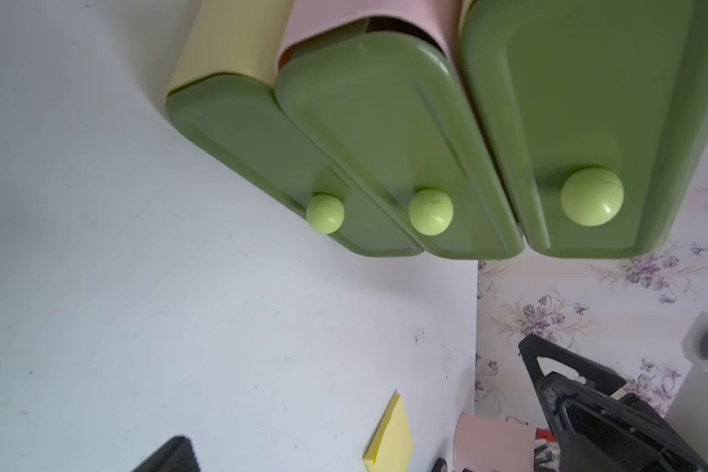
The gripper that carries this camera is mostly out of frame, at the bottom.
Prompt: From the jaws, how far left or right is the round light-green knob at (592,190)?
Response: Right by 8 centimeters

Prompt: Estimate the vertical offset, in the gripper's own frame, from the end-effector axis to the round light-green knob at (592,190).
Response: Up by 4 centimeters

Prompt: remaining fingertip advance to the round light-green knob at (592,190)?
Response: Around 8 centimeters

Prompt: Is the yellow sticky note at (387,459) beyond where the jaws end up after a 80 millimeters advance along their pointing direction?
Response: Yes

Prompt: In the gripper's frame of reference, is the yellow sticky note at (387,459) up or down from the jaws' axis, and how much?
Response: Down by 26 centimeters

